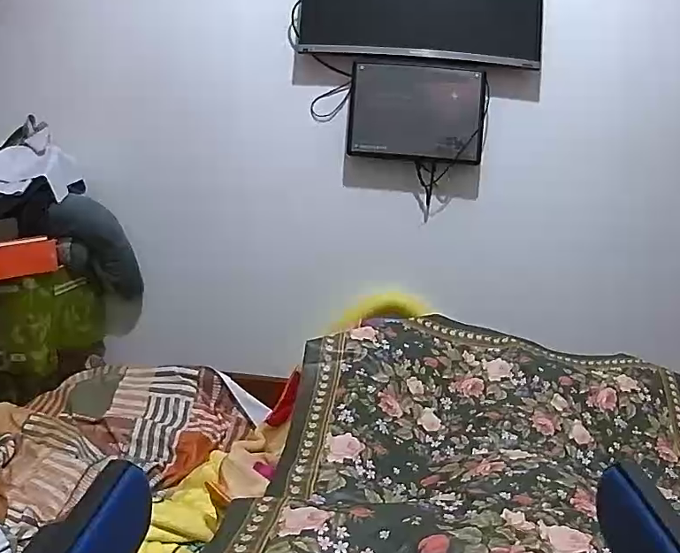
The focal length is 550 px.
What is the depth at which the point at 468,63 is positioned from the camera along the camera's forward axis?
1.521 meters

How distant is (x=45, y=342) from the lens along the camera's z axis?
144.6 cm

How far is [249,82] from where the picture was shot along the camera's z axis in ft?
5.453

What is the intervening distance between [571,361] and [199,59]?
4.748 feet

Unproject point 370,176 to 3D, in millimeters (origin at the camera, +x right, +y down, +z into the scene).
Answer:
(94, -311, 1672)

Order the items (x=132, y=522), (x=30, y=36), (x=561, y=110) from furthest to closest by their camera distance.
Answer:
(x=30, y=36), (x=561, y=110), (x=132, y=522)

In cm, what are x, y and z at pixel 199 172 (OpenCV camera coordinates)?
(-46.5, -34.4, 173.7)

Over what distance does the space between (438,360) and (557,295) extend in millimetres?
882

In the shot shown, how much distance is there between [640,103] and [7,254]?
1978mm

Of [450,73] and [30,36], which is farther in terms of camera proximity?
[30,36]

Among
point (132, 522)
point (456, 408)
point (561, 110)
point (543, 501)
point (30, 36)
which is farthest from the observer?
point (30, 36)

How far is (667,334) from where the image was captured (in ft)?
5.338

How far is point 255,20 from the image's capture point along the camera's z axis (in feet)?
5.318

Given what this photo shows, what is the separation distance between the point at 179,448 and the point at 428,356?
521 millimetres

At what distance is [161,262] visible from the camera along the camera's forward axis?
181.1 centimetres

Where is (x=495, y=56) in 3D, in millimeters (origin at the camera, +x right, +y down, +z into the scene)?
(452, -663, 1483)

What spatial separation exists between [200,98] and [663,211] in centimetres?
156.6

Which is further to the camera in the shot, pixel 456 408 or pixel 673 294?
pixel 673 294

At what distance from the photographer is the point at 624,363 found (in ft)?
3.243

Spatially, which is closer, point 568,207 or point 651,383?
point 651,383

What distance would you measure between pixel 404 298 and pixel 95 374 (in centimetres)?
97.1

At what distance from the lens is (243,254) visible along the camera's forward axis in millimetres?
1772

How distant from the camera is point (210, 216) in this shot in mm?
1759
